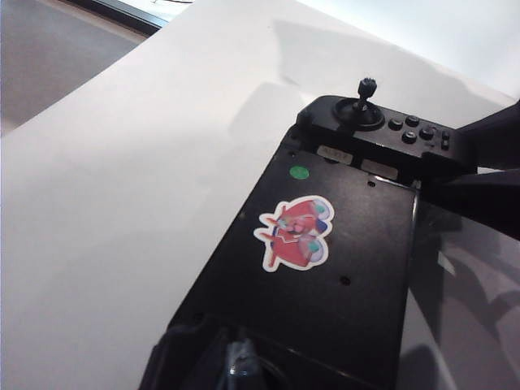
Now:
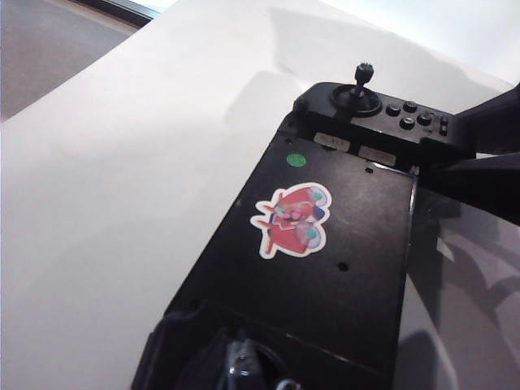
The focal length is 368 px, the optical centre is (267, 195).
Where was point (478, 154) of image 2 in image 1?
[479, 169]
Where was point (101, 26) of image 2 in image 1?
[106, 32]
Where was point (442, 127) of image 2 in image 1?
[443, 142]
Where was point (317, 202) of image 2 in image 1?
[319, 215]
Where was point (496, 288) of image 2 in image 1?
[496, 301]
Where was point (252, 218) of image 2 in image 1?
[255, 231]
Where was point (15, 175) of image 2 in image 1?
[20, 184]
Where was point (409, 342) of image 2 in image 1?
[410, 357]
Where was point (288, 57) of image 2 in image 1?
[291, 69]
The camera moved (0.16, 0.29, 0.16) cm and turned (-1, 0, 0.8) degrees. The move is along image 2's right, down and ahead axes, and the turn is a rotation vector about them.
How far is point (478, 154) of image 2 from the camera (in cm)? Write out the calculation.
Match in image 1: (479, 169)
Lens distortion: small
With the camera's turn undone = (479, 169) rotated by (1, 0, -0.8) degrees = (479, 160)
Shift in y = 160 - 154 = 6 px, too small to triangulate
Depth by eye: about 24.3 cm
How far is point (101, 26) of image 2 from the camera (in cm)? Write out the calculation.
Match in image 1: (106, 32)
Lens distortion: small
With the camera's turn undone = (106, 32) rotated by (1, 0, -0.8) degrees = (102, 27)
Shift in x = 102 - 101 = 1 px, too small to triangulate
Depth by eye: about 151.9 cm
